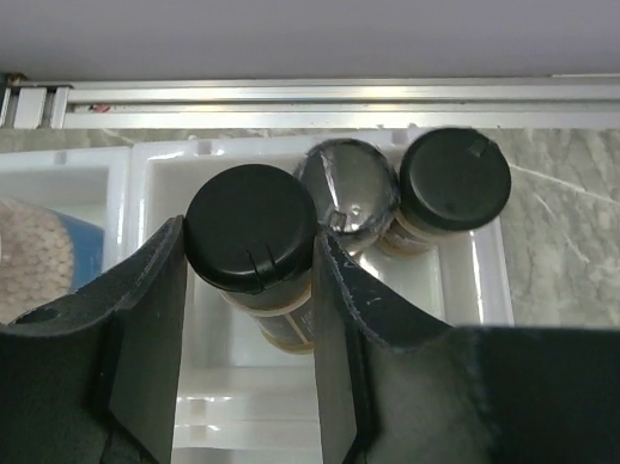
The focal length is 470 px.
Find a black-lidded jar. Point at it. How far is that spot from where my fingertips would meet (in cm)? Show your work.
Where the fingertips would meet: pixel (255, 235), depth ≈ 14.9 cm
Black-lidded jar: pixel (249, 219), depth ≈ 13.5 cm
Ahead = object depth - fingertip depth = 13.5 - 14.9 = -1.4 cm
Right of the fingertips ≈ -0.1 cm
Down from the fingertips ≈ -0.6 cm
Distance = √(ahead² + right² + down²) = √((-1.4)² + (-0.1)² + (-0.6)²) = 1.5 cm
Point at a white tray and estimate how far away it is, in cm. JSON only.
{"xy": [247, 401], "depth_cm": 18.8}
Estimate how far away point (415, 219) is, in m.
0.178
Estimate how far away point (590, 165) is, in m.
0.273
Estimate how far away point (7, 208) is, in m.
0.191
